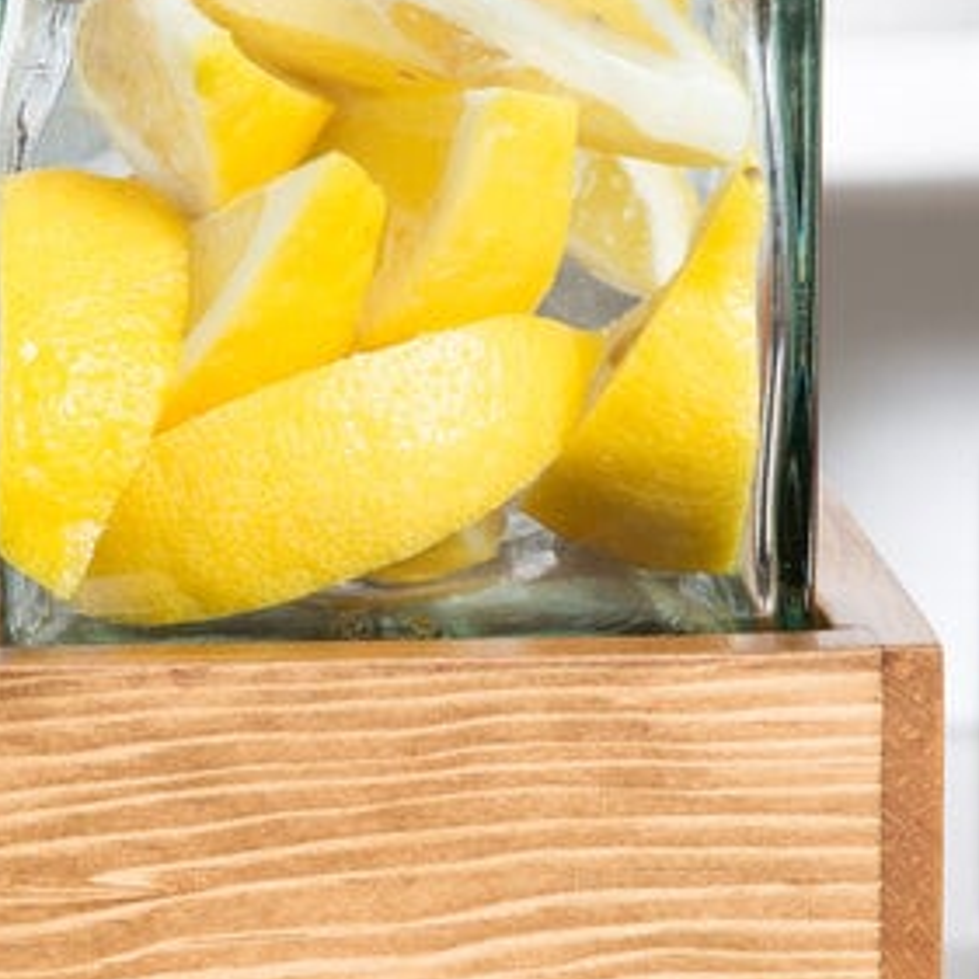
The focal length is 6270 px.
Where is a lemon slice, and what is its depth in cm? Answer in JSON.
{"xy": [336, 472], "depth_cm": 70.1}
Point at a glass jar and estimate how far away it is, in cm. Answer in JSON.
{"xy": [374, 196], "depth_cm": 69.8}
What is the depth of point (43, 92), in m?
0.71
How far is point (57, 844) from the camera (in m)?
0.70
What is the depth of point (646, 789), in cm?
71.0
